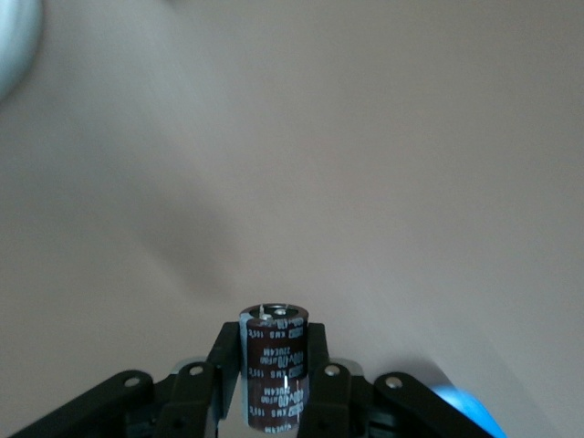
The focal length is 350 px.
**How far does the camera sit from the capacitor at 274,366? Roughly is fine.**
14cm

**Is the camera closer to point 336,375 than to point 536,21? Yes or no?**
Yes

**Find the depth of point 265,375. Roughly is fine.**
14cm

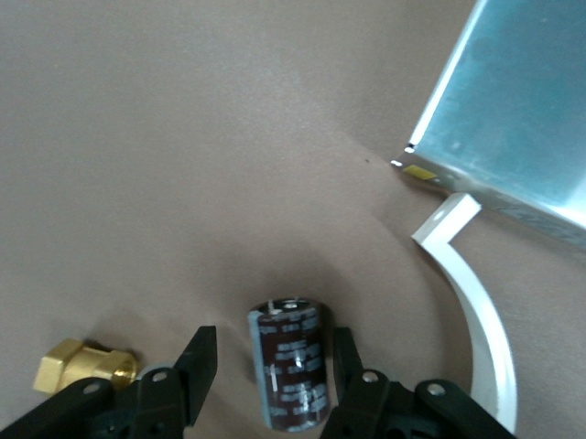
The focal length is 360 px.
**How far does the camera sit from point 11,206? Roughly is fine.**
18cm

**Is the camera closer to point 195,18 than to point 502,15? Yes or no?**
No

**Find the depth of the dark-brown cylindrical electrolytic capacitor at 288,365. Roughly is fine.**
14cm

